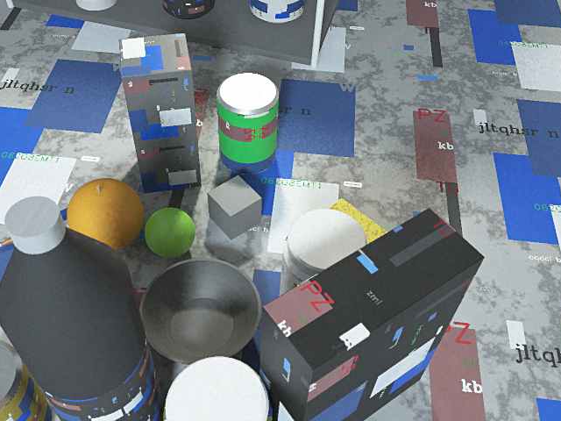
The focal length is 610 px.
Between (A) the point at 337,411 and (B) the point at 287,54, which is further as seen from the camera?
(B) the point at 287,54

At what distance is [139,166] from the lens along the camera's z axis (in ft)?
2.369

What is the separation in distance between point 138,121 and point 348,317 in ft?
1.197

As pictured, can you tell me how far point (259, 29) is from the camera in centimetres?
97.0

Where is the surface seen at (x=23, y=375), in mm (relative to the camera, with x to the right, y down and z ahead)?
(-211, 136, 497)

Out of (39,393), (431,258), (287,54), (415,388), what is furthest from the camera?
(287,54)

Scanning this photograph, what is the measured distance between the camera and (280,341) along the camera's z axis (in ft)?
1.382

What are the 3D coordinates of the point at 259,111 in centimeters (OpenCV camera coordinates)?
(-2.4, -11.4, 70.7)

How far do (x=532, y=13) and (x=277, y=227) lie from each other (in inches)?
25.03

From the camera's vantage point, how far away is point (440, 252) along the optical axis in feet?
1.494

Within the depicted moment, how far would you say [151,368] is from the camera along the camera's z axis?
49.4 cm

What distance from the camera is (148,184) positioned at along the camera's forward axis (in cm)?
74.9

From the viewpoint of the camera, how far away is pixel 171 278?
65.2cm

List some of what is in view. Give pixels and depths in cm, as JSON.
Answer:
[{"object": "ball", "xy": [169, 232], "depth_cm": 66.1}, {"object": "bowl", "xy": [200, 310], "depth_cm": 65.6}, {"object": "box", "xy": [161, 110], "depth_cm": 66.5}]

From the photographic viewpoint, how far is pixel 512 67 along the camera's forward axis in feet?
3.128

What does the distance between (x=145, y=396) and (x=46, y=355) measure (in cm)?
13.2

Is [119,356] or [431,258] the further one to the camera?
[431,258]

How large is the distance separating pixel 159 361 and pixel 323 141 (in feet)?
1.224
